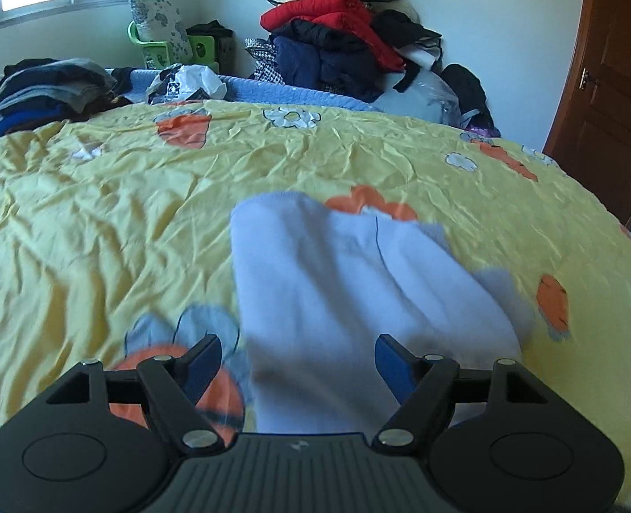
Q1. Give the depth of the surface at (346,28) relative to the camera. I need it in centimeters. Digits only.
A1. 119.1

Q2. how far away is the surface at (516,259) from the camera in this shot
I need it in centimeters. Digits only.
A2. 31.4

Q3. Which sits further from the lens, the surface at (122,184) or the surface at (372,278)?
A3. surface at (122,184)

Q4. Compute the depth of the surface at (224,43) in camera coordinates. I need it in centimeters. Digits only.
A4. 199.1

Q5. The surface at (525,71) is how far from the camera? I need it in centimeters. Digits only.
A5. 145.5

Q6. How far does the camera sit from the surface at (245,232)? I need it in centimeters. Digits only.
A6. 24.2

